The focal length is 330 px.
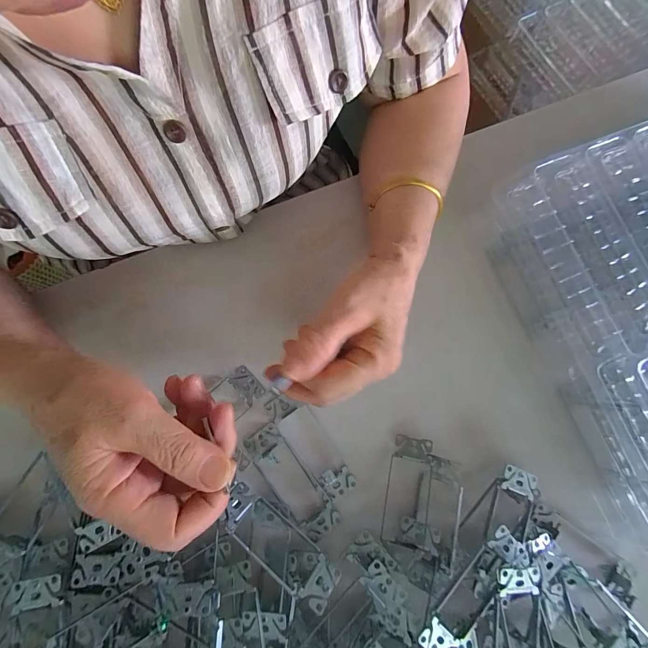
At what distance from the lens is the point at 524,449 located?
0.316m

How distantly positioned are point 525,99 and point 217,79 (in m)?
0.678

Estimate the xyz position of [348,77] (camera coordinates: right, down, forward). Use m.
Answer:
(0.016, -0.160, 0.214)

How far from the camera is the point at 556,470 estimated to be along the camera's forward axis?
12.26 inches

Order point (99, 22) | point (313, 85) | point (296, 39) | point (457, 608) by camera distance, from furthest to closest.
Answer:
point (457, 608) > point (313, 85) > point (296, 39) > point (99, 22)

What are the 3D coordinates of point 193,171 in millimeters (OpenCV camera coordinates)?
(-85, -100, 216)

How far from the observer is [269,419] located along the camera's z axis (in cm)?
30.4

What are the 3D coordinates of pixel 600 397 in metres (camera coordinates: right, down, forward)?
(0.231, 0.062, 0.277)

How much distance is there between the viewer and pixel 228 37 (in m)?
0.175

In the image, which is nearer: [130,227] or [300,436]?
[130,227]

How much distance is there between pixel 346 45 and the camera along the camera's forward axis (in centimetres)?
20.0

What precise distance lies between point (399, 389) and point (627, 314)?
0.666 feet

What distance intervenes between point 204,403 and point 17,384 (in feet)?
0.342

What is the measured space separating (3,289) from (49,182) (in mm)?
138

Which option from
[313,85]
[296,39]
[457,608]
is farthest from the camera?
[457,608]

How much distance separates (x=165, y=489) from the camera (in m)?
0.199

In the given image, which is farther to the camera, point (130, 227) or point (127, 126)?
point (130, 227)

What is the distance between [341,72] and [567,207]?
0.234m

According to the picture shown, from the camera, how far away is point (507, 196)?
0.294 metres

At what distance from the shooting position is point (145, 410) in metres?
0.185

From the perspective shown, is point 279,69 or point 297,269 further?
point 297,269

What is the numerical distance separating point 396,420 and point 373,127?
285mm

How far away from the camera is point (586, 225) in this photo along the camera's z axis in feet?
0.972
